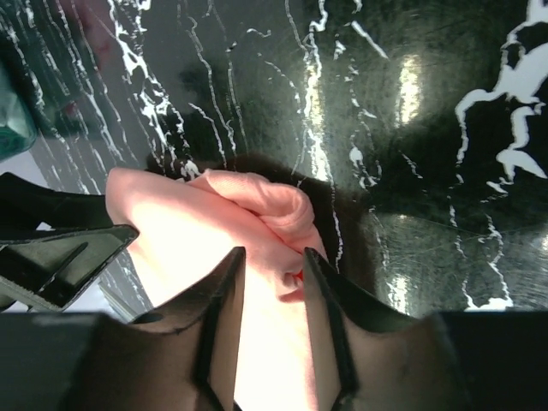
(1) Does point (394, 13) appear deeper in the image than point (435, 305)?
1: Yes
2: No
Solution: 2
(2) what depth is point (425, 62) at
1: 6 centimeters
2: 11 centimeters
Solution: 2
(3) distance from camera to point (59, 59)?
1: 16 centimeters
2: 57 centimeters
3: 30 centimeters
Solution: 3
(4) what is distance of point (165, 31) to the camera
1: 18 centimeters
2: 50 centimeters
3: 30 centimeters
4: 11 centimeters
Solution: 1
